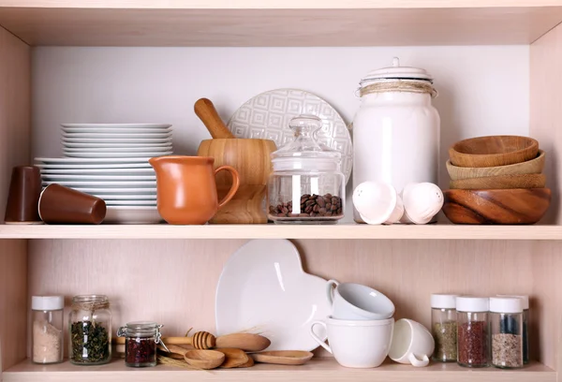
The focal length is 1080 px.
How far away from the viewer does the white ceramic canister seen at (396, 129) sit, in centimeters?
193.7 centimeters
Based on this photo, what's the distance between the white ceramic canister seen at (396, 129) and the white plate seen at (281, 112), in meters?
0.270 meters
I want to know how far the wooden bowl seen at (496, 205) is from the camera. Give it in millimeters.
1859 millimeters
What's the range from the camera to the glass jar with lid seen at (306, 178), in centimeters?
189.9 centimeters
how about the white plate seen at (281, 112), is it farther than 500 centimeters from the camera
no
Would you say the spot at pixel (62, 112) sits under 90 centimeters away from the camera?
no
